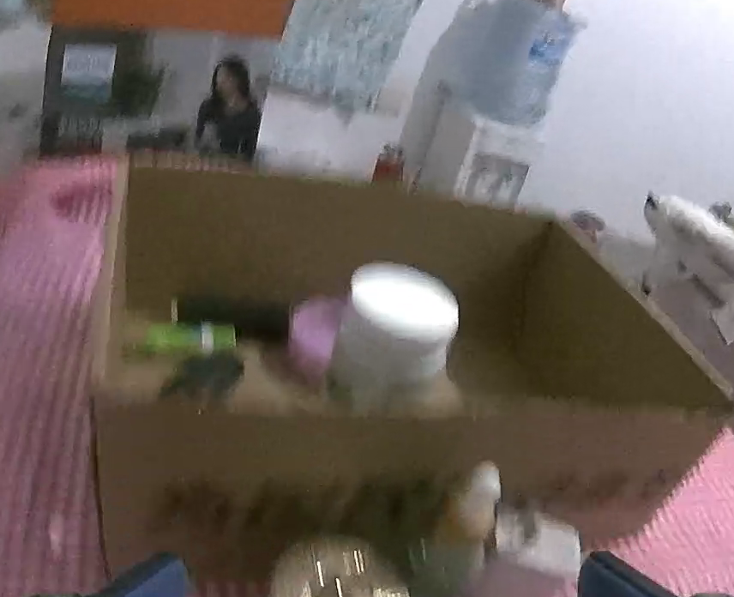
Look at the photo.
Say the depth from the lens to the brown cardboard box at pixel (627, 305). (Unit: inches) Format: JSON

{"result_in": 15.6}

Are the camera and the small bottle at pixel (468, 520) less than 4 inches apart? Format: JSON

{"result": false}

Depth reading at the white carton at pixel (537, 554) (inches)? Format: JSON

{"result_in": 10.5}

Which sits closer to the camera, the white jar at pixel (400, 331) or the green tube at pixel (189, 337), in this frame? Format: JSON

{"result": "white jar"}

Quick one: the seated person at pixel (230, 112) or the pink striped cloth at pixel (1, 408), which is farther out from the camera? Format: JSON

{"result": "seated person"}

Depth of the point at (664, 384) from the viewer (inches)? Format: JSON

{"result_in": 14.0}

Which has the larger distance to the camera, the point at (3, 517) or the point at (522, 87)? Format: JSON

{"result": "point at (522, 87)"}

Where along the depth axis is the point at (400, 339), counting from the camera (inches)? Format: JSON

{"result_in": 11.1}

